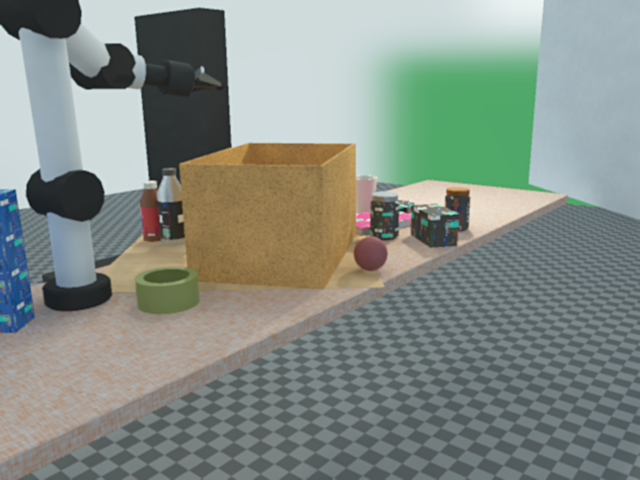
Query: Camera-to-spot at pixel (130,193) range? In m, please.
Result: 5.99 m
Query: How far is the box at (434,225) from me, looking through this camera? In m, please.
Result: 1.29 m
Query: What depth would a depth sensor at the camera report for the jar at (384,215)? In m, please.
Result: 1.35 m
